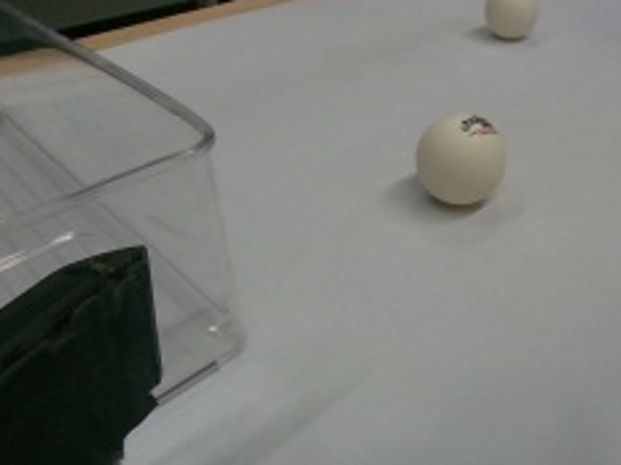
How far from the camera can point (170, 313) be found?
0.177 metres

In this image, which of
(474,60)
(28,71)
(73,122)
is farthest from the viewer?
(474,60)

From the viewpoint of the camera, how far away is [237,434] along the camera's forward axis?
0.582 ft

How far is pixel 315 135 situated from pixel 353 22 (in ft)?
0.617

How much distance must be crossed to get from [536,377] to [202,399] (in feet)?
0.354

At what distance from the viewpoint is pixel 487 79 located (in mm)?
373

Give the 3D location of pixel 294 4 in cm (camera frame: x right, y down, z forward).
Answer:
(-1.2, -19.5, 51.1)

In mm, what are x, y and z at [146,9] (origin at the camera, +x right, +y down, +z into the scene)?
(-467, -648, 1794)

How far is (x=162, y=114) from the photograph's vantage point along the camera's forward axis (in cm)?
18.1

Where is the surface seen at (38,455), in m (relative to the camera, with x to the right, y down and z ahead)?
(-0.029, 0.024, 0.067)

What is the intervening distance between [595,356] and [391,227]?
0.331ft

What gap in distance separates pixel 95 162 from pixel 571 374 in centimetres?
20.3

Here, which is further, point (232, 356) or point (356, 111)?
point (356, 111)

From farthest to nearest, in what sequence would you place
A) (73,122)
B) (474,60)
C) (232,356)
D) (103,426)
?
(474,60) > (73,122) > (232,356) > (103,426)

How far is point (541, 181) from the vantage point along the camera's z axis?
0.274 m

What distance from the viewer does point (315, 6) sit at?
505 mm

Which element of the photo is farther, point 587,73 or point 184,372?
point 587,73

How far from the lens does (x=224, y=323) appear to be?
0.629 feet

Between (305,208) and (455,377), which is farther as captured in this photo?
(305,208)

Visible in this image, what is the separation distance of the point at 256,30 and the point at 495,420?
1.220 feet

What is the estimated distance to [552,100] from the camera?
0.345 metres

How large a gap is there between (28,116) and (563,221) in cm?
26.8

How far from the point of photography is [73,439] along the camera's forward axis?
0.072 m
